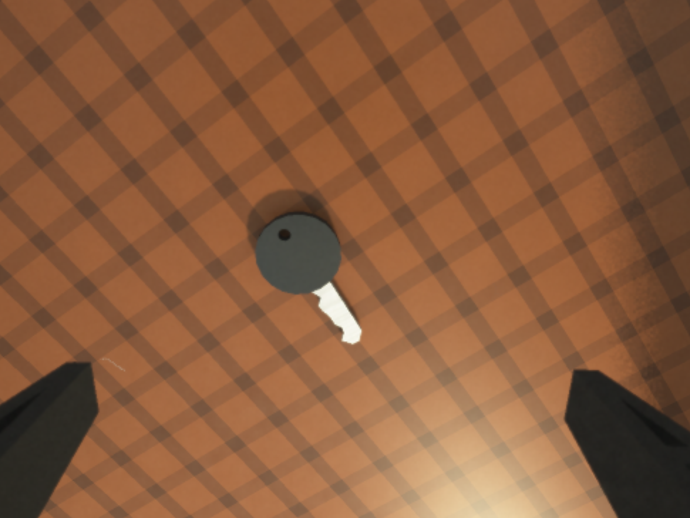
The z-distance from the camera to the key at pixel (306,263) is seventeen centimetres.
The camera's distance to the point at (40,225) comes out to sixteen centimetres.
From the lens, the point at (302,151) is about sixteen centimetres away.
The z-distance from the camera to the point at (108,9) is fourteen centimetres.
The depth of the point at (417,335) is eighteen centimetres.
The point at (67,170) appears at a camera distance of sixteen centimetres.
The point at (491,319) lies at roughly eighteen centimetres from the camera.
